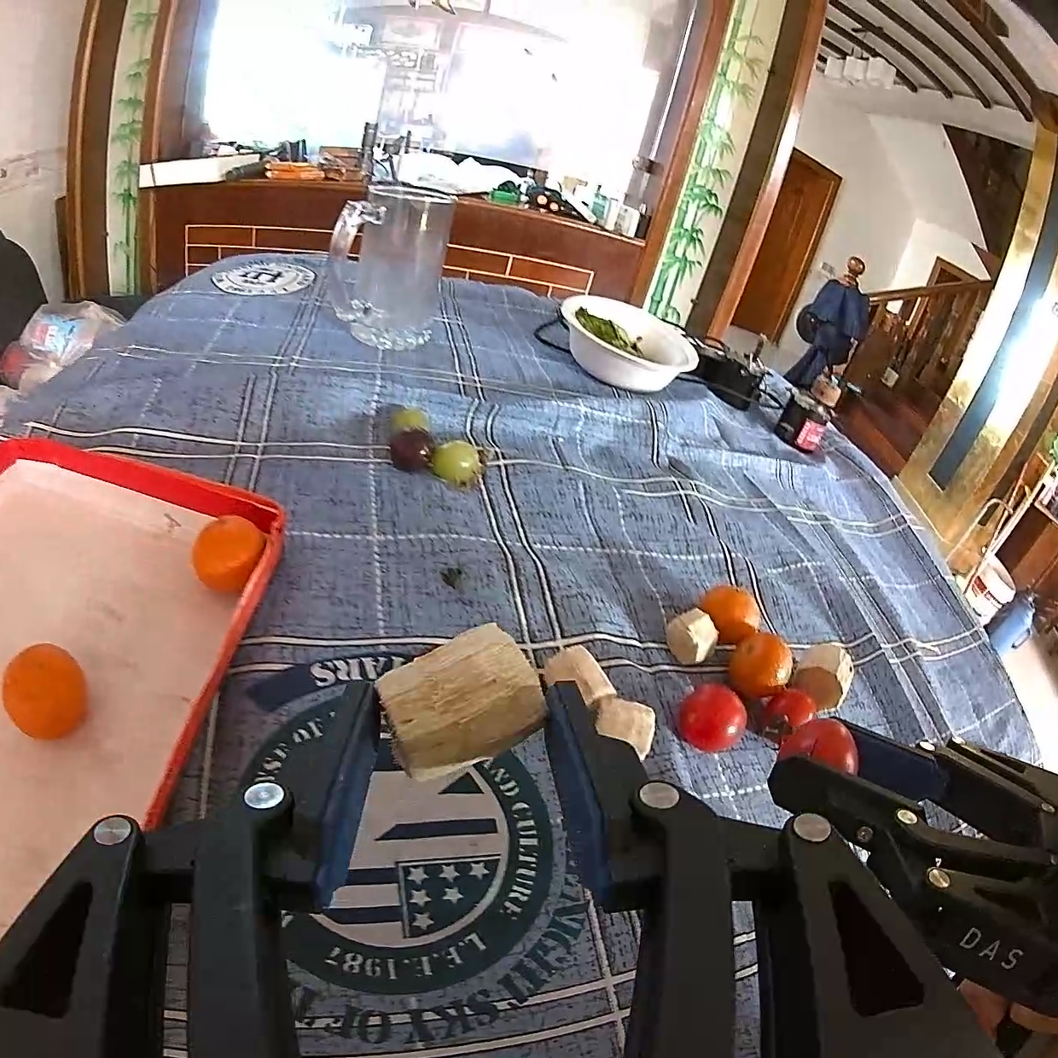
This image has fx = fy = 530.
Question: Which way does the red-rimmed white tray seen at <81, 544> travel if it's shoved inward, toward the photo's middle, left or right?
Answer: right

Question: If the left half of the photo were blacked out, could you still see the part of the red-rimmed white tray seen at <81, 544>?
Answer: no

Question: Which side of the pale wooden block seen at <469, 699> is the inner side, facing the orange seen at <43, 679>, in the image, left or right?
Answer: left

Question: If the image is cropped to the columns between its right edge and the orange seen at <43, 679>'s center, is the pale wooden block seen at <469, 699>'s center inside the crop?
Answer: yes

